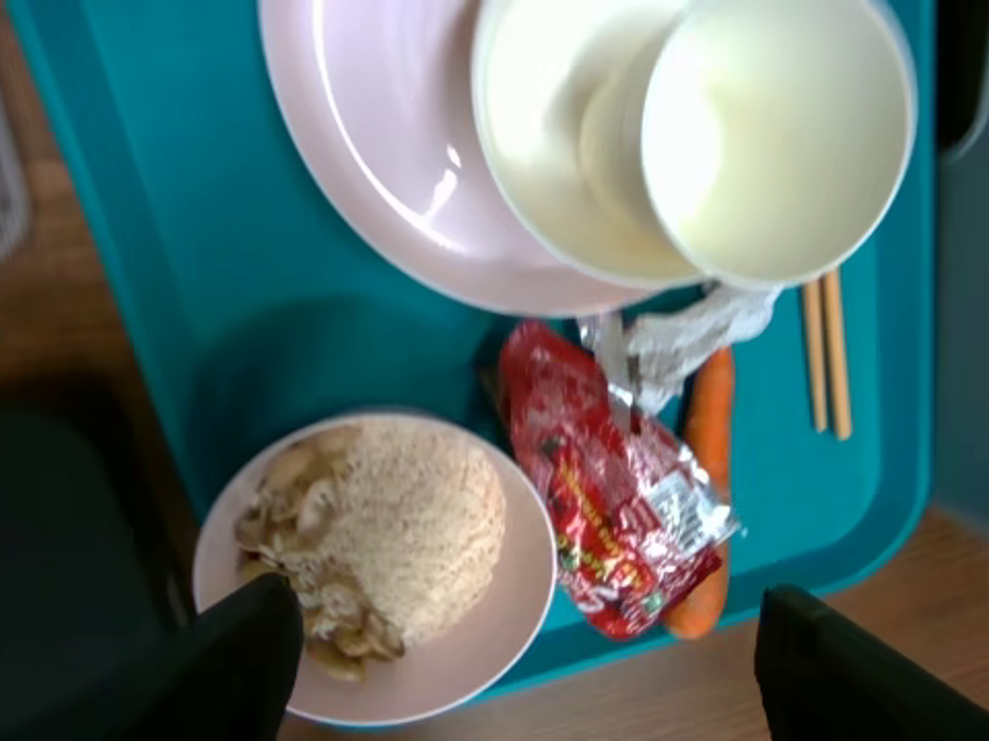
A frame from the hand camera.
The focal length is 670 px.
Input: Turned upside down, would this picture show the carrot at [691, 618] on the gripper's left?
Output: Yes.
Input: Swinging the camera to the left, is the carrot at [691, 618] lost from view later or earlier than the middle of the current shot?
Output: Earlier.
